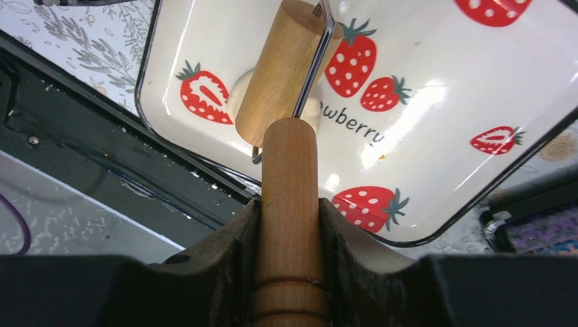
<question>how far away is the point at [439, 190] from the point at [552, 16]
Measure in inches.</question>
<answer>6.9 inches</answer>
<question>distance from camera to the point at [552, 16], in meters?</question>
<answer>0.228 meters</answer>
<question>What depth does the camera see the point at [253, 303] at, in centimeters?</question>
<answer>10.5 centimeters</answer>
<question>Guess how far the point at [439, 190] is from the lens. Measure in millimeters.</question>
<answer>321 millimeters</answer>
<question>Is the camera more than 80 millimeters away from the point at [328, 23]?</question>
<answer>Yes</answer>
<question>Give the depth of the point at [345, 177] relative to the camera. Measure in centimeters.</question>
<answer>32.3 centimeters</answer>
